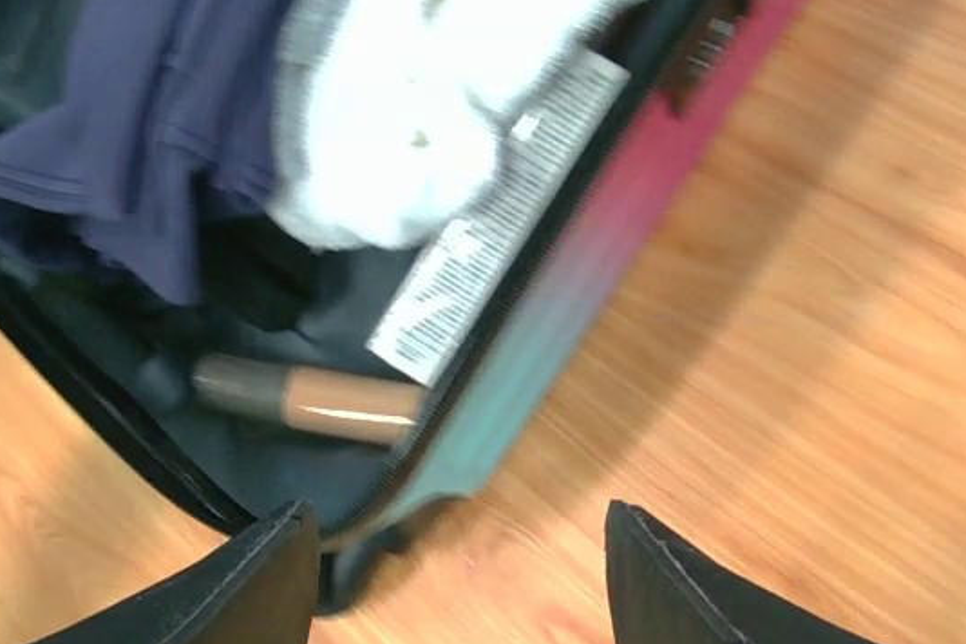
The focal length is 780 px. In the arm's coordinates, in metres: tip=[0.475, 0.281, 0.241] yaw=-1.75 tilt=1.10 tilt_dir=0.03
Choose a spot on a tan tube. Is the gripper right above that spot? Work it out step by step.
Tan tube: pixel (306, 400)
Spot straight below the gripper: (642, 545)
Error right in the picture: about -0.145 m
Error up in the picture: about 0.070 m
Picture right, in the arm's axes = (cos(yaw), sin(yaw)) = (cos(-1.75), sin(-1.75)) = (-0.178, -0.984)
Picture up, in the arm's axes = (-sin(yaw), cos(yaw)) = (0.984, -0.178)
Move = error right * picture right + error up * picture up = -0.145 * (-0.178, -0.984) + 0.070 * (0.984, -0.178) = (0.095, 0.130) m
New position = tip + move = (0.475, 0.281) + (0.095, 0.130) = (0.570, 0.411) m
Distance to move = sqrt(0.095^2 + 0.130^2) = 0.161 m
Lined up (within 0.02 m)? 0.161 >= 0.02, so no
